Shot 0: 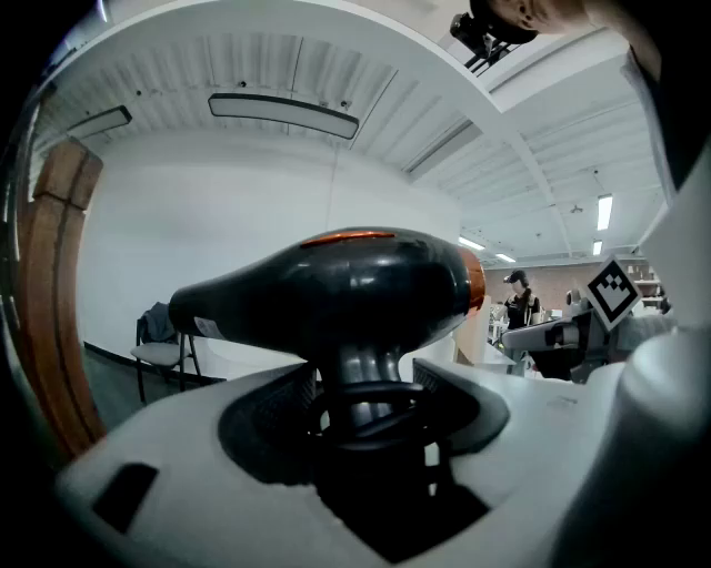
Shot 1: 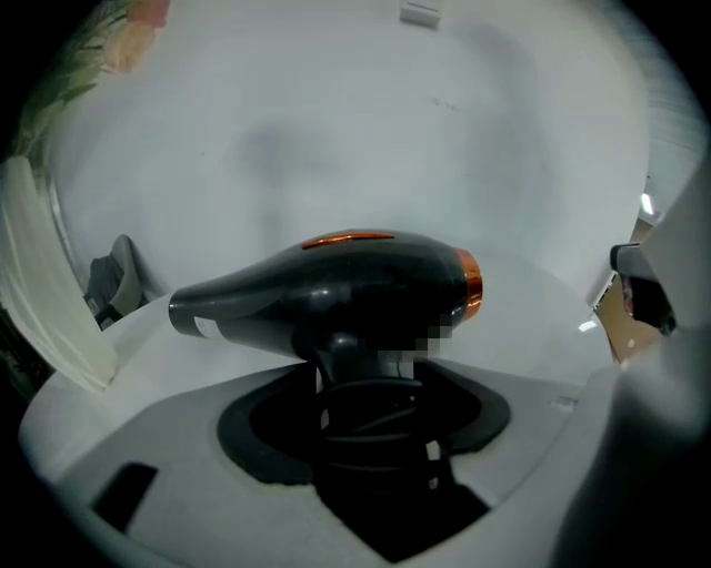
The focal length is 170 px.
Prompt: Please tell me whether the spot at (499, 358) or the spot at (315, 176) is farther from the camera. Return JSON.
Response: {"value": "spot at (499, 358)"}

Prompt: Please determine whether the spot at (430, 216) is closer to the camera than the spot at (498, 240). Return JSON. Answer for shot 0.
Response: {"value": true}

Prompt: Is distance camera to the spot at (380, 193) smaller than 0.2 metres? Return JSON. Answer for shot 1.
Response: {"value": false}

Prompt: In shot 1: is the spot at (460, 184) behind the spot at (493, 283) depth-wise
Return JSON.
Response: {"value": false}

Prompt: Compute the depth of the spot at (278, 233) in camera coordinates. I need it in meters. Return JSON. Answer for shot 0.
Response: {"value_m": 1.37}

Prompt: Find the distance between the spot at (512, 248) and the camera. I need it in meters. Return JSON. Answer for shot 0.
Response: {"value_m": 3.85}

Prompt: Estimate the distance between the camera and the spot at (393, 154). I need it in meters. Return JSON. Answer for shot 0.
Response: {"value_m": 1.69}

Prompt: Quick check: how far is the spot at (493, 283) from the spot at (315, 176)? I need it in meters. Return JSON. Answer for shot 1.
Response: {"value_m": 0.61}

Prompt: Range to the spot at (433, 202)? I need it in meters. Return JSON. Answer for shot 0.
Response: {"value_m": 2.10}

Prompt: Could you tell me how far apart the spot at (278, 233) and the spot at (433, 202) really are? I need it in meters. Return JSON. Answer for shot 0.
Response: {"value_m": 2.03}

